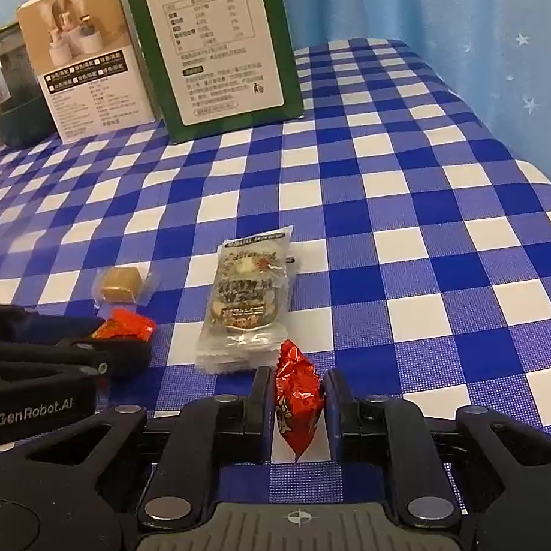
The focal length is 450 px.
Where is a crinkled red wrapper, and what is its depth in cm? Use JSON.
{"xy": [301, 402], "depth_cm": 12.7}
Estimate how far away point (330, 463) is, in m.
0.165
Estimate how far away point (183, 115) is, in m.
0.377
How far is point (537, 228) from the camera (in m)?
0.240
